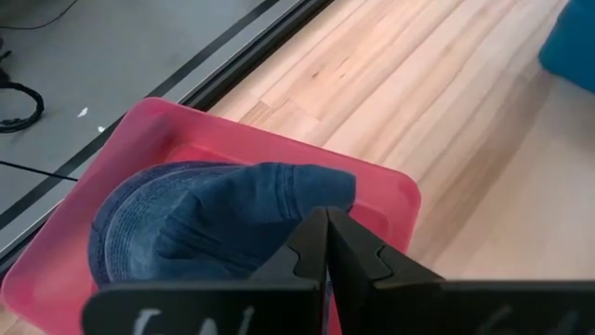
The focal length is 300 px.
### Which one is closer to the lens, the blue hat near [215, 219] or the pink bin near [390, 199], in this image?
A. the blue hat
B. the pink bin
A

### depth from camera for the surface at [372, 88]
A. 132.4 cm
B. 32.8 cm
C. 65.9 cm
B

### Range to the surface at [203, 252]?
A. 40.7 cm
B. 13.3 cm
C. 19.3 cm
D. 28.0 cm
C

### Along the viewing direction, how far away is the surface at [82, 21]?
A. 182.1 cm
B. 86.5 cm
A

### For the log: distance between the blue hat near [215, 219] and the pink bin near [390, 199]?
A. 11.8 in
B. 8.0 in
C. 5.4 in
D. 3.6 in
C

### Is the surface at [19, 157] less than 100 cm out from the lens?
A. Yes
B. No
B

